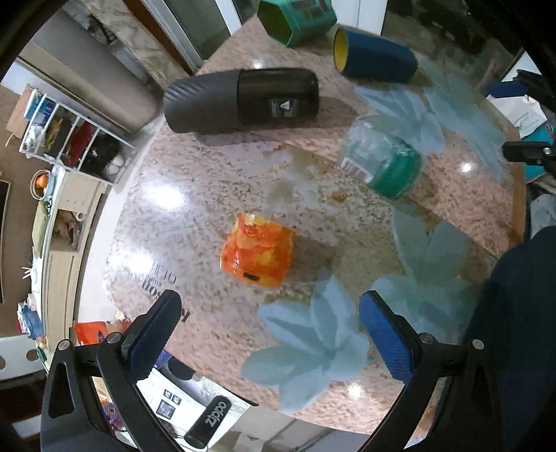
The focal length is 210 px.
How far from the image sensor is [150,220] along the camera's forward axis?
0.270 meters

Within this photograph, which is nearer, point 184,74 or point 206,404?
point 206,404

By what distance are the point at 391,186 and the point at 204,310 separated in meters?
0.255

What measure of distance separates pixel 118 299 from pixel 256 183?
0.961ft

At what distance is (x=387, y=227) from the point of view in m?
0.221

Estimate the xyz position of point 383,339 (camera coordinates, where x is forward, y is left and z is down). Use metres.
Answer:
(0.081, -0.051, 0.051)

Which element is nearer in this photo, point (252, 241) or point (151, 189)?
point (252, 241)

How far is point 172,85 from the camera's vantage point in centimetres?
19.4

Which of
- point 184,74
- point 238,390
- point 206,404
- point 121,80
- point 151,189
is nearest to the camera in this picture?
point 238,390

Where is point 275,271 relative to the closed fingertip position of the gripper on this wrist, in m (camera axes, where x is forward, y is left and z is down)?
(0.051, -0.002, 0.000)

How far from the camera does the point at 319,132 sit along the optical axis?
0.243 meters

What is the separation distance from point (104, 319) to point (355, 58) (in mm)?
1898

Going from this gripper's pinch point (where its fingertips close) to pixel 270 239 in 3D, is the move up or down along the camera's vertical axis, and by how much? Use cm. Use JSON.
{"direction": "up", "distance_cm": 2.8}

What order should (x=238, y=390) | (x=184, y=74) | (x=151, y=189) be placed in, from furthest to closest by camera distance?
1. (x=184, y=74)
2. (x=151, y=189)
3. (x=238, y=390)

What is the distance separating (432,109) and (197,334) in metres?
0.475

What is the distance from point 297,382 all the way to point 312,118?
34.0cm

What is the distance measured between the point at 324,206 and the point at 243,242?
10.6 cm

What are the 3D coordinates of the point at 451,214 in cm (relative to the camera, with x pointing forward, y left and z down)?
(20.7, -23.3, -2.2)

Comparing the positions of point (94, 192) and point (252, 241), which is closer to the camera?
point (252, 241)

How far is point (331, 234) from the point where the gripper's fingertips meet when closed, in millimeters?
124

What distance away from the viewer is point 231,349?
0.237 metres

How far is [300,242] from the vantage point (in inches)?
9.29

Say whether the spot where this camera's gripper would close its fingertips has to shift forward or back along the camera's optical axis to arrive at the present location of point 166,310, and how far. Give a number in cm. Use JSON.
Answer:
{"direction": "back", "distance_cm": 3.7}

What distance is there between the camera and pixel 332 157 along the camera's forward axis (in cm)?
23.8

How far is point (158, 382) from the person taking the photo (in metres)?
0.514

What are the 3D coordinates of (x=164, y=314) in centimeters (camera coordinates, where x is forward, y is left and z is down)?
(9.0, 5.4, 4.1)

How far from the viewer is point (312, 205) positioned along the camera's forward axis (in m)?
0.237
